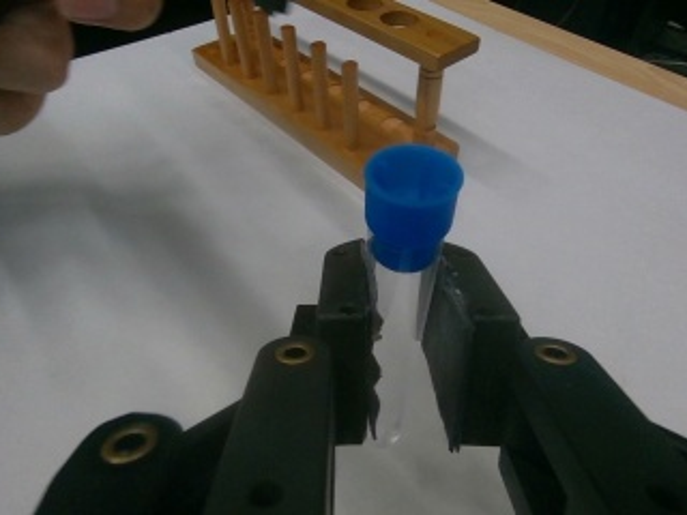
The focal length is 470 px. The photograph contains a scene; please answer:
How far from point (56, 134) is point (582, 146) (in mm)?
379

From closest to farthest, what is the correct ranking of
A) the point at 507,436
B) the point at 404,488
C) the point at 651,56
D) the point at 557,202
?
the point at 507,436, the point at 404,488, the point at 557,202, the point at 651,56

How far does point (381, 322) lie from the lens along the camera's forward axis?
0.273ft

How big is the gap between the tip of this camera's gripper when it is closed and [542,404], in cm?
5.6

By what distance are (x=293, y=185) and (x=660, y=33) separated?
6.336 ft

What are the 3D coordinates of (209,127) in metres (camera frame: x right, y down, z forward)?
(-0.099, -0.096, 0.346)

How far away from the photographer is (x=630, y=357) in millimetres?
219

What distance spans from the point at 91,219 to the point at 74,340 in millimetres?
86

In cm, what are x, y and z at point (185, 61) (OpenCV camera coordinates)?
(-13.9, -17.3, 41.2)

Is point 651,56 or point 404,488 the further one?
point 651,56

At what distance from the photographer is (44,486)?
186mm

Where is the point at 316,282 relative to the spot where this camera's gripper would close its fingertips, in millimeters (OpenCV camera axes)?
(-25, 7, 138)

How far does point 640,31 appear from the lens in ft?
4.61

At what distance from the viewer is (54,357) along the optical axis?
224 millimetres

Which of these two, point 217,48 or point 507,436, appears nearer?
point 507,436

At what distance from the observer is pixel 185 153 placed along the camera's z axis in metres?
0.33

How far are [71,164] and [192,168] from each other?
0.275 feet

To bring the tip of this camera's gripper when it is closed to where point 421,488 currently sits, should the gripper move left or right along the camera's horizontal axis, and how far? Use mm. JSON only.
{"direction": "right", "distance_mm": 20}

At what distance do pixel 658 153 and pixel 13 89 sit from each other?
1.215 ft

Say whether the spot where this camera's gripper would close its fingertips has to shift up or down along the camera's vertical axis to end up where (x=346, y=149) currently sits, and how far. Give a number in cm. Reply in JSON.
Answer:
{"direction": "up", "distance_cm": 7.7}

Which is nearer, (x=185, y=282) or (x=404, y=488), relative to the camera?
(x=404, y=488)

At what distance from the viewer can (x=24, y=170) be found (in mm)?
316

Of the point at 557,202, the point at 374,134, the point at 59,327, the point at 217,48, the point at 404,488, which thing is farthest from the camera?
the point at 217,48

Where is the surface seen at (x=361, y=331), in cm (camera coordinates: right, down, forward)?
(0.3, 1.2, 7.6)

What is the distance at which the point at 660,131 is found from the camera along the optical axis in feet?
1.11

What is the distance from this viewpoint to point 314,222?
0.921 ft

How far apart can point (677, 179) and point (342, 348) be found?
323 mm
